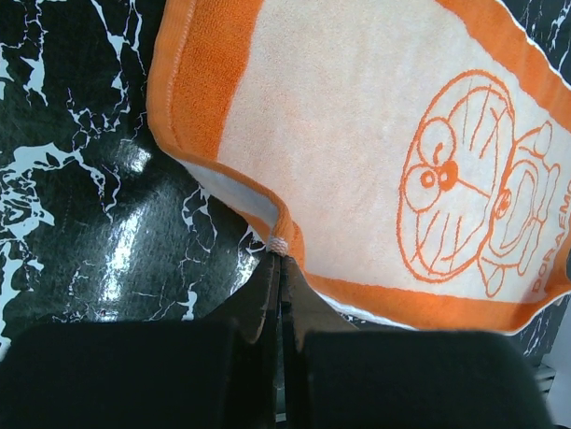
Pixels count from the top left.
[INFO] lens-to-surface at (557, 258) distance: 57.9 cm
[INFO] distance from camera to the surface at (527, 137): 44.3 cm
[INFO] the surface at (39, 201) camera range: 18.7 cm
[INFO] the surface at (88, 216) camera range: 20.1 cm
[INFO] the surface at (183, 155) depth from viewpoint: 19.5 cm
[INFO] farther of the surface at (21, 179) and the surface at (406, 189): the surface at (406, 189)
